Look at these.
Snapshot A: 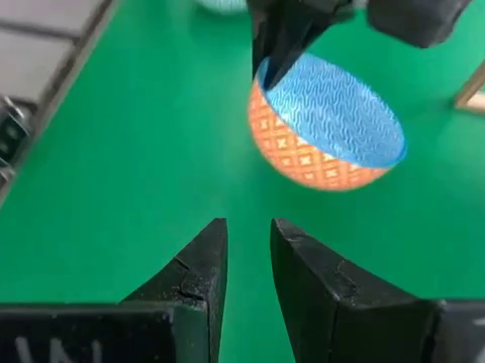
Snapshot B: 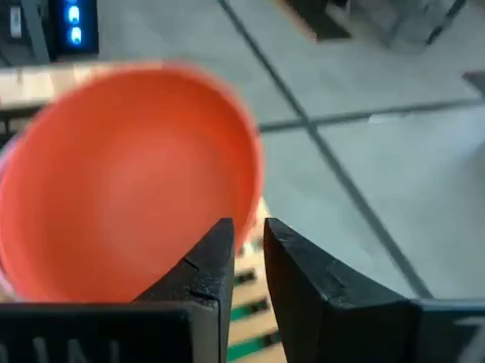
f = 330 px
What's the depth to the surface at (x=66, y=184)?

20.0 cm

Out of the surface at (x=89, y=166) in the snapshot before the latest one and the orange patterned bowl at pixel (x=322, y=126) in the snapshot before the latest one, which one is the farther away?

The surface at (x=89, y=166) in the snapshot before the latest one

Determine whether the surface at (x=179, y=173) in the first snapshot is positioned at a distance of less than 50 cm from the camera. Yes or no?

Yes

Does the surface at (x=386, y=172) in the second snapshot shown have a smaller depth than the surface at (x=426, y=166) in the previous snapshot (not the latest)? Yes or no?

No

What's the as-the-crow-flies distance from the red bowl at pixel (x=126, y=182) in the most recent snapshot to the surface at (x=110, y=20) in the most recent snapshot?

237.6 cm

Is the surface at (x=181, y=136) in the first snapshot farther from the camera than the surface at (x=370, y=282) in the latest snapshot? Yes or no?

Yes

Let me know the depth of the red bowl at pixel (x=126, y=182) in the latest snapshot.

21.5 cm

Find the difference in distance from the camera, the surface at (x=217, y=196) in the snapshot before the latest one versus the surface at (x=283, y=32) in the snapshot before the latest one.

10.2 cm

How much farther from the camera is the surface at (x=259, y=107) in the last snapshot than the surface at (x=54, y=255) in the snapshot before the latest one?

170.4 cm

